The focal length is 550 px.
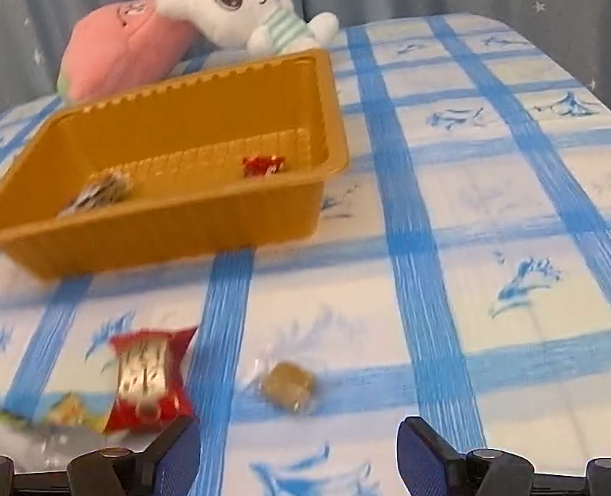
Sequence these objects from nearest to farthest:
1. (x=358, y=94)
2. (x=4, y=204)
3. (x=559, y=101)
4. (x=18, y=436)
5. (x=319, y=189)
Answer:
1. (x=18, y=436)
2. (x=319, y=189)
3. (x=4, y=204)
4. (x=559, y=101)
5. (x=358, y=94)

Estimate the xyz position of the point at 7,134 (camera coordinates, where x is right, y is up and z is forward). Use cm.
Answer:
(-42.4, 17.0, 70.8)

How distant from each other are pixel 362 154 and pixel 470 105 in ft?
0.402

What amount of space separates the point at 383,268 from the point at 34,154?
31.0 cm

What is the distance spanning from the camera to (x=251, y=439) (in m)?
0.243

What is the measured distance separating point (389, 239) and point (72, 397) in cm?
20.9

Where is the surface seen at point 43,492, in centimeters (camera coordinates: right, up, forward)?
(-4.2, -3.9, 7.6)

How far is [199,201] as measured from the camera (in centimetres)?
31.4

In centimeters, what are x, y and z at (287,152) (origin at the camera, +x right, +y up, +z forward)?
(-1.5, 7.9, 45.9)

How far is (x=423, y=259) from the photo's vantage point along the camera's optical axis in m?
0.324

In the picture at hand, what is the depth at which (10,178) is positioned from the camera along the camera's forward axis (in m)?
0.395

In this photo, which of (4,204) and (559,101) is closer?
(4,204)

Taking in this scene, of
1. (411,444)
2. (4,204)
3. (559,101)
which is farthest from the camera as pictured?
(559,101)

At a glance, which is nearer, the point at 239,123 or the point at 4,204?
the point at 4,204

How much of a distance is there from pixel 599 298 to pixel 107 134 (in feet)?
1.392

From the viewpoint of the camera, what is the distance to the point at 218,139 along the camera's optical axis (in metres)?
0.490

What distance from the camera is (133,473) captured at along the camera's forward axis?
0.088 metres

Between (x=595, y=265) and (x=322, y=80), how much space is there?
23.4 centimetres

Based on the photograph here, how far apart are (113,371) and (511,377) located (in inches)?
8.32

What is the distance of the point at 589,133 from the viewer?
41.0 cm

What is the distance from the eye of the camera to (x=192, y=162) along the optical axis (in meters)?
0.476

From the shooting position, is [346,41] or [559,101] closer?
[559,101]

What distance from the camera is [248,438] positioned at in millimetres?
245
